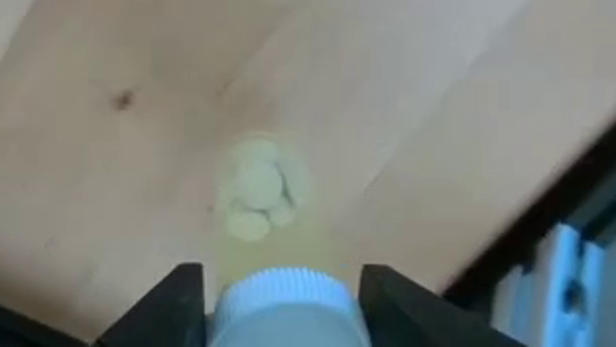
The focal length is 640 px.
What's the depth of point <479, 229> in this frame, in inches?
Roughly 7.6 inches.

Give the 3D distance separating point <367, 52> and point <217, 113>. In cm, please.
Around 3.9 centimeters, point to point.

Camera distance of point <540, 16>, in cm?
16.3 centimeters from the camera.

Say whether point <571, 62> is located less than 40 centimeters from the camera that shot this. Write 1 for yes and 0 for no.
1

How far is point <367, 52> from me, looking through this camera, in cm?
Point <367, 52> sits about 15.6 centimeters away.

